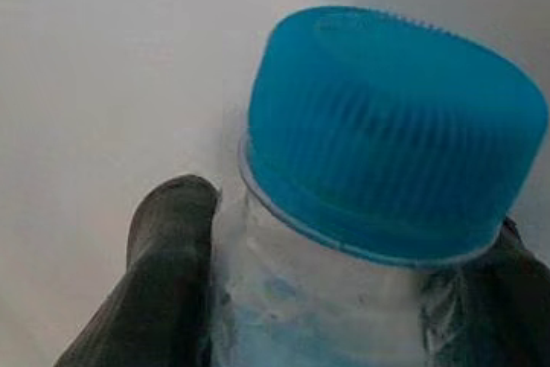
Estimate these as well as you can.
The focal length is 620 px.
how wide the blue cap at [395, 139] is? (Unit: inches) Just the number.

1.3

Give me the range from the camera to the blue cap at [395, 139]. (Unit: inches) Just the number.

2.5

